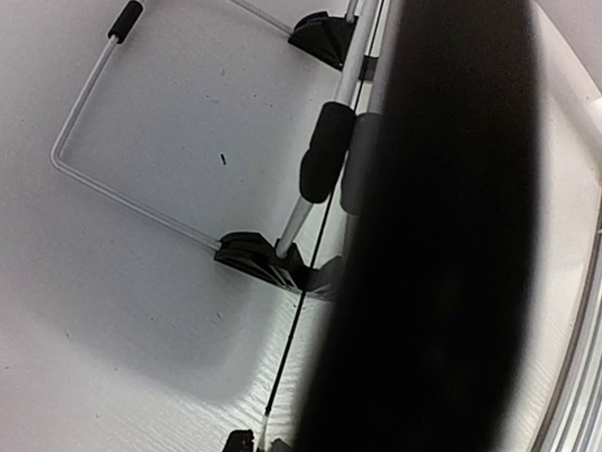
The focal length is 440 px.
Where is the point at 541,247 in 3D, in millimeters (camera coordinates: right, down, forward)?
(220, 20, 364)

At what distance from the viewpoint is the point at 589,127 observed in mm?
489

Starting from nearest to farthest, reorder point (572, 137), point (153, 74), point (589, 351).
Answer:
point (153, 74)
point (589, 351)
point (572, 137)

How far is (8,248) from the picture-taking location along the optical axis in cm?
17.9

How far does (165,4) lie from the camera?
0.247 meters

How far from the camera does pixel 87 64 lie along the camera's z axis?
0.711 ft

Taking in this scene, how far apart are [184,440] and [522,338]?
272 mm

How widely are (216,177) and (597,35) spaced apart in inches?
23.85

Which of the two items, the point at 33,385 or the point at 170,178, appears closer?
the point at 33,385

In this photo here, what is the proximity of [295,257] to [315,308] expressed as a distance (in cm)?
3.3

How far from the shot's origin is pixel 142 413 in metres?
0.192

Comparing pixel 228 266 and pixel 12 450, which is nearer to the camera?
pixel 12 450

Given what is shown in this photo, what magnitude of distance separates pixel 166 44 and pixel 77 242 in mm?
129

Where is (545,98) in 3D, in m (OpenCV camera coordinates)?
(0.282, -0.144, 0.440)

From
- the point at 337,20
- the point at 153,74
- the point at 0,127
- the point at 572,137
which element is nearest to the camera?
the point at 0,127

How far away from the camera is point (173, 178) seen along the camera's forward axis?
22.7 cm

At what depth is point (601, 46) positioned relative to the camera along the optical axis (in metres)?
0.515

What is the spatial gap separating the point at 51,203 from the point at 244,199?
4.09 inches

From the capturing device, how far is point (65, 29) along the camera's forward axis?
0.214 m

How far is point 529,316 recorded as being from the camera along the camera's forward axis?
33.6cm

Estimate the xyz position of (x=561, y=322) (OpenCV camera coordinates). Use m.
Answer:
(0.243, 0.090, 0.358)

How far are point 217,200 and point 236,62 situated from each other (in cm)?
9.2

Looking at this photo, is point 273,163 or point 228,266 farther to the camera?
point 273,163
